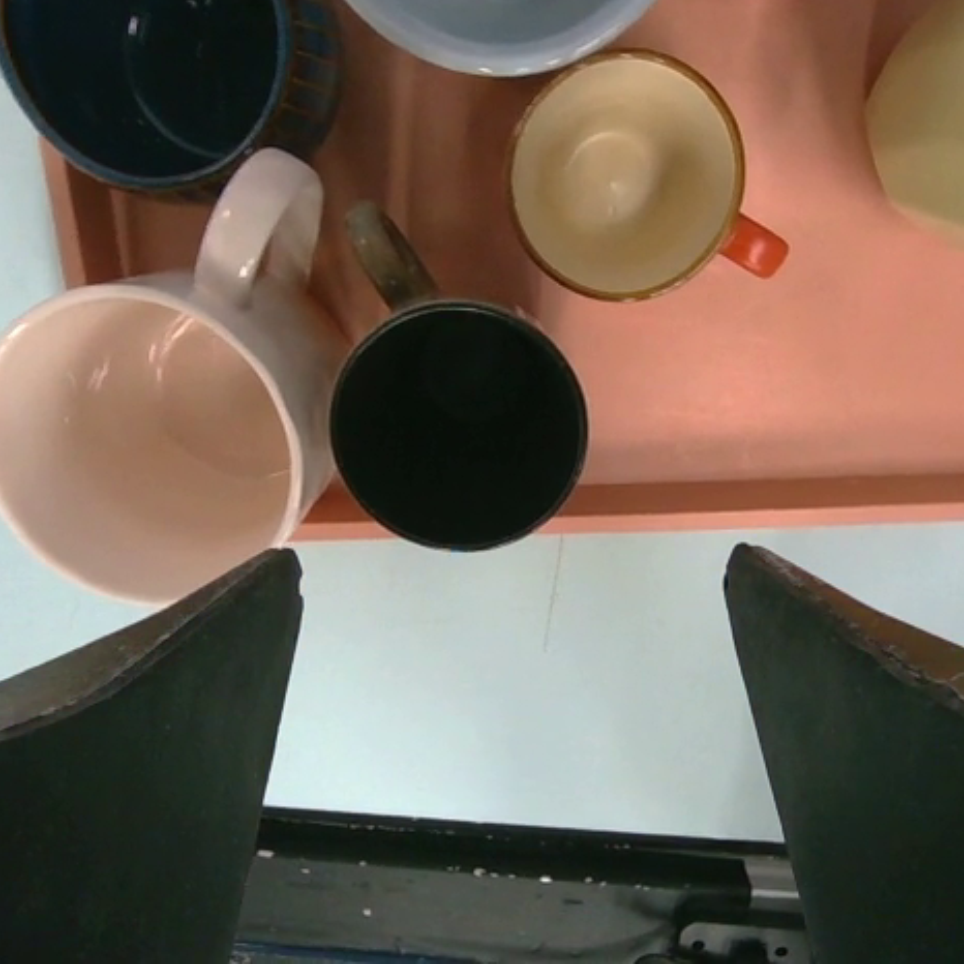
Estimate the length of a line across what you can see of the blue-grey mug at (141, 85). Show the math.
Real size ≈ 8.4 cm
Edges: (9, 85), (338, 85)
Size in the image = 338 - 9 = 329 px
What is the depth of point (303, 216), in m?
0.22
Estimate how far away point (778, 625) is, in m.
0.12
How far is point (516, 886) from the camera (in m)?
0.39
